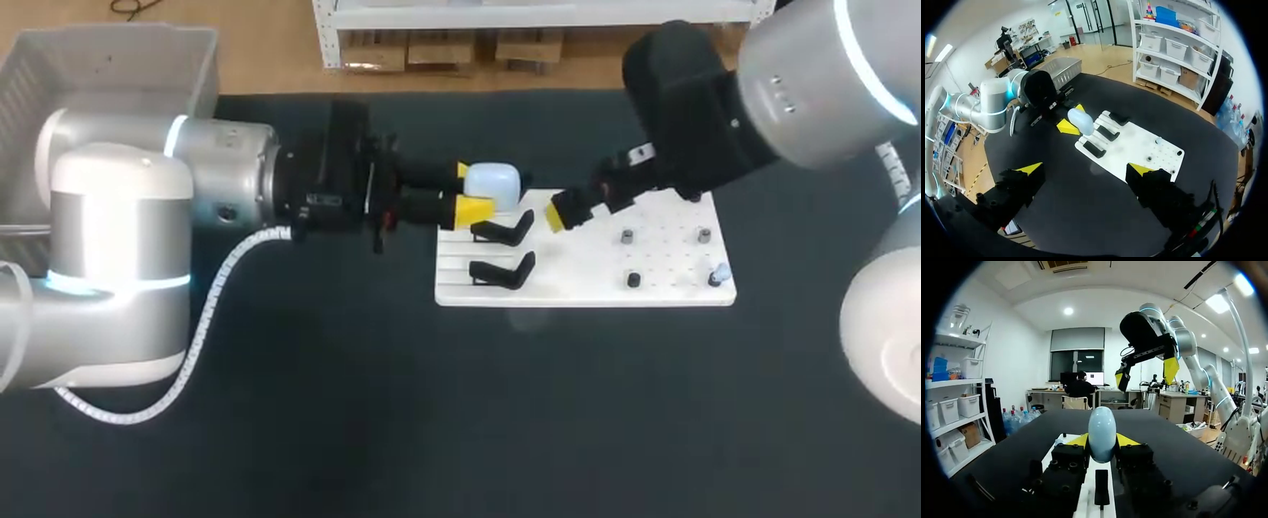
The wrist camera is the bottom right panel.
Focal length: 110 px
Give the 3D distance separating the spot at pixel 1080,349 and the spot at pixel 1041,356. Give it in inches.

45.5

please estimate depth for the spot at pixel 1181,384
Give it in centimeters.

209.8

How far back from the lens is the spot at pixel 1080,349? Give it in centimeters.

284.9

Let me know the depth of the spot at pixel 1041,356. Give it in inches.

110.3

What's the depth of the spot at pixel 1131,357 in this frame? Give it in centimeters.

24.5

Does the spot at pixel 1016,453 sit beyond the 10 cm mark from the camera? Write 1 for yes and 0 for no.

1

